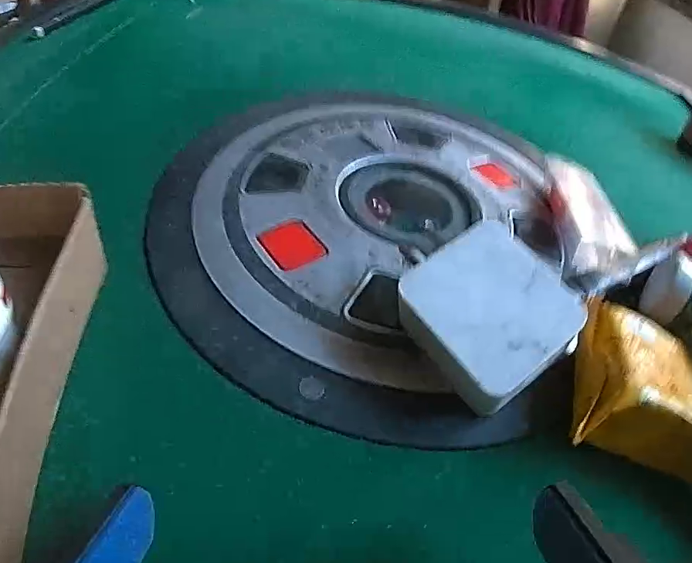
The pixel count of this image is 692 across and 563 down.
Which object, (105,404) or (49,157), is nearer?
(105,404)

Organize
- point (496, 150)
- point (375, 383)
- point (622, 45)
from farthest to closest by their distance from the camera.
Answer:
point (622, 45) > point (496, 150) > point (375, 383)

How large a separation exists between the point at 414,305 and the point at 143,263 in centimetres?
10.5

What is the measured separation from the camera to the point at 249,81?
28.9cm

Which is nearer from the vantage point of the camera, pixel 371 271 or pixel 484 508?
pixel 484 508

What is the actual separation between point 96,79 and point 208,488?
0.300 meters

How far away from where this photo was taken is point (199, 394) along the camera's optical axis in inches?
5.54

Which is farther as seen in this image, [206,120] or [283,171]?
[206,120]

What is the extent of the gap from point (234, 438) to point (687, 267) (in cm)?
19.1

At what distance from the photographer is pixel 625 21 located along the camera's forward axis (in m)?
1.485

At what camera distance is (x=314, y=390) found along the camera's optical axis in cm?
14.6

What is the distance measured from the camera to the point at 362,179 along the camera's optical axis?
0.729ft

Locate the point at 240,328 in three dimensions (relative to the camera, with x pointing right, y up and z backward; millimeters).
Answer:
(-36, -15, -158)

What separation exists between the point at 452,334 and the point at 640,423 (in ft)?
0.233

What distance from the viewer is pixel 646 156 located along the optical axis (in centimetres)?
31.8

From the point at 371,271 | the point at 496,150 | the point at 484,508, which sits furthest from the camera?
the point at 496,150

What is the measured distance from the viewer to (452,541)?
4.67 inches

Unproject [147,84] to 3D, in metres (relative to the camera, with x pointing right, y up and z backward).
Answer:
(-0.130, 0.135, -0.280)

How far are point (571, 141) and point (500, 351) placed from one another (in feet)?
0.761

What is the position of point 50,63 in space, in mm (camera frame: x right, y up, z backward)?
(-242, 192, -312)

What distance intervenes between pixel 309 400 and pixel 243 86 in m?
0.222

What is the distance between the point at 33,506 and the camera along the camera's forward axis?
4.21 inches

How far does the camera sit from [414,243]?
7.72 inches
